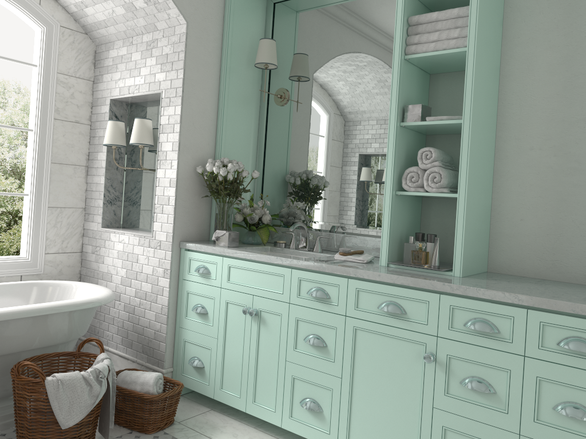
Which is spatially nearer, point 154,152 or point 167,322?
point 167,322

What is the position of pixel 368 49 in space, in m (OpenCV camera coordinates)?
(0.54, -1.08, 3.66)

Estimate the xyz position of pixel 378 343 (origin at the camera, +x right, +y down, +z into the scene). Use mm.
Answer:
(459, 779, 2721)

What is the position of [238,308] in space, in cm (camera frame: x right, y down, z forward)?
(-36, 73, 336)

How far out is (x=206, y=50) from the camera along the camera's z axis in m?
3.86

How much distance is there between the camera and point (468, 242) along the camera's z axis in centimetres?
280

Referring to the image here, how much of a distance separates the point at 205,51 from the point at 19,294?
7.45 ft

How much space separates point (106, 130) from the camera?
162 inches

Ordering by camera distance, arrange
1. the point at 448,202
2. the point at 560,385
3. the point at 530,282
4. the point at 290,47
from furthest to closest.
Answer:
the point at 290,47, the point at 448,202, the point at 530,282, the point at 560,385

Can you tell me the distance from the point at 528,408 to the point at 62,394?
2267 millimetres

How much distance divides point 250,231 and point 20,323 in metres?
1.65

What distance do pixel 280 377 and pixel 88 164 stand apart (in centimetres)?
256

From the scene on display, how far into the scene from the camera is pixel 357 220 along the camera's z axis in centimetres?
366

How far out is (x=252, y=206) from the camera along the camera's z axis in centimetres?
390

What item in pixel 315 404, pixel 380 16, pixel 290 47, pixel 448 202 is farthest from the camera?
pixel 290 47

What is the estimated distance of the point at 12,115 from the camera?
8746 millimetres

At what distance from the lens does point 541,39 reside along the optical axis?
295 cm

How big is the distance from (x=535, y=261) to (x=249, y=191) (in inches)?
78.1

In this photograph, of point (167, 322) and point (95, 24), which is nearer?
point (167, 322)

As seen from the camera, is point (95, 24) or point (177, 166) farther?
point (95, 24)

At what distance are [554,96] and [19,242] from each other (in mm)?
8840

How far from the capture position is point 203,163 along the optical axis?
389cm

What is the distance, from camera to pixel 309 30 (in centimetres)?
400
